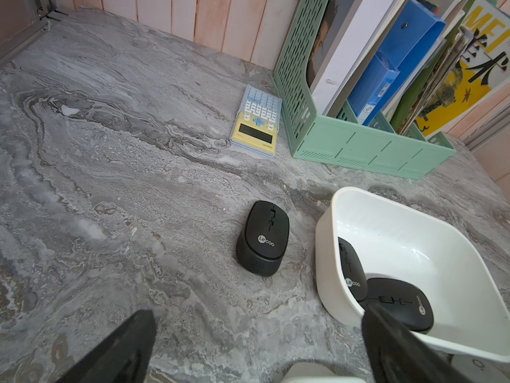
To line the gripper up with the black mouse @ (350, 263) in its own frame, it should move 11.3 centimeters to the right and 10.9 centimeters down.
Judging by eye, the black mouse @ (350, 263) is 27.2 centimeters from the camera.
